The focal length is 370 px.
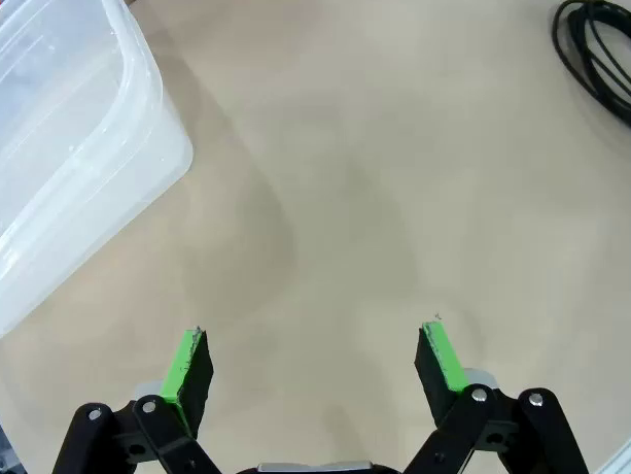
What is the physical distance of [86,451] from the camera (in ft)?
0.228

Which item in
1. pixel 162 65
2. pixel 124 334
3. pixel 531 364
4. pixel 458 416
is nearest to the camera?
pixel 458 416

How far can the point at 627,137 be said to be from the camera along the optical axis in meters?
0.227

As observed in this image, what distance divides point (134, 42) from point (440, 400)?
19.8 cm

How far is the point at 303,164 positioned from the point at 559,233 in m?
0.191

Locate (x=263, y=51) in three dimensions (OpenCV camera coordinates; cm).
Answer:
(-4.1, -14.6, 26.7)

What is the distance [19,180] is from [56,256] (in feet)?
0.435

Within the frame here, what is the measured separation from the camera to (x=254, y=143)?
259 millimetres

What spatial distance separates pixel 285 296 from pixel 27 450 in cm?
33.4

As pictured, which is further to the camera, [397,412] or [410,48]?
[410,48]

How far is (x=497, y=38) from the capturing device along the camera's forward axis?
0.248m

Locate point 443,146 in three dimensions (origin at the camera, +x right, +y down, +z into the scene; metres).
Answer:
(0.088, -0.063, 0.244)

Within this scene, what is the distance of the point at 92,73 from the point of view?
0.277 metres

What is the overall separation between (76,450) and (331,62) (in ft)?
0.903

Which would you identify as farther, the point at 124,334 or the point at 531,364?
the point at 124,334

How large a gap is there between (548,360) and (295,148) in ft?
0.772

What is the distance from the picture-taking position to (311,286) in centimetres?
24.3

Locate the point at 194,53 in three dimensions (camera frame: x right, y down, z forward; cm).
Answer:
(-10.1, -15.3, 27.4)

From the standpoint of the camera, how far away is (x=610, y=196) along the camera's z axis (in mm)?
225

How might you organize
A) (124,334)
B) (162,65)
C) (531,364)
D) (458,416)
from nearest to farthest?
(458,416) < (531,364) < (124,334) < (162,65)

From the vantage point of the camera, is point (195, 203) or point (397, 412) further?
point (195, 203)

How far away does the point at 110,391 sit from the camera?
0.251 meters

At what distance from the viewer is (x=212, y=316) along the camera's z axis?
248mm
